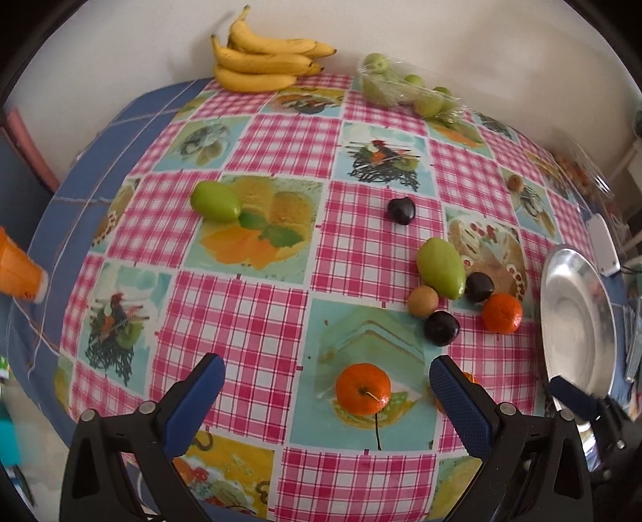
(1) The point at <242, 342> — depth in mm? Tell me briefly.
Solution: The point at <242, 342> sits about 179 millimetres away.
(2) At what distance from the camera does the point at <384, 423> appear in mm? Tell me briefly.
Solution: Approximately 161 millimetres.
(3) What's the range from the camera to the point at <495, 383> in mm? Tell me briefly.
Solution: 172 millimetres.
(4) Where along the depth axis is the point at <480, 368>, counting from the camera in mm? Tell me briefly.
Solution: It's roughly 178 millimetres from the lens.
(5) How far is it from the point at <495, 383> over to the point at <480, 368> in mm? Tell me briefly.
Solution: Close to 25 millimetres.
